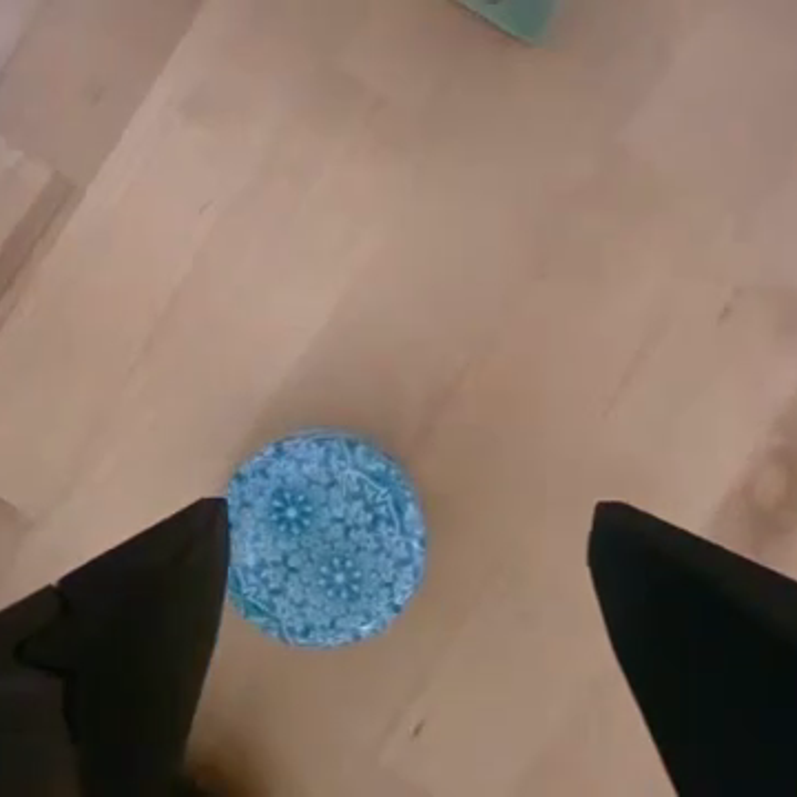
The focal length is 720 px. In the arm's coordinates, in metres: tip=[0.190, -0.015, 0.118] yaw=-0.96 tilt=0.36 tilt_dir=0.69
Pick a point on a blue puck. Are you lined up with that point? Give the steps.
Blue puck: pixel (328, 539)
Spot straight below the gripper: (387, 475)
Error right in the picture ≈ -0.017 m
Error up in the picture ≈ -0.019 m
Picture right, in the arm's axes = (cos(yaw), sin(yaw)) = (cos(-0.96), sin(-0.96)) = (0.574, -0.819)
Picture up, in the arm's axes = (-sin(yaw), cos(yaw)) = (0.819, 0.574)
Move = error right × picture right + error up × picture up = -0.017 × (0.574, -0.819) + (-0.019) × (0.819, 0.574) = (-0.025, 0.003) m
Goal = tip + move = (0.190, -0.015) + (-0.025, 0.003) = (0.165, -0.012) m
Distance to move = √((-0.025)² + 0.003²) = 0.025 m
Lined up (within 0.02 m)? 0.025 ≥ 0.02, so no
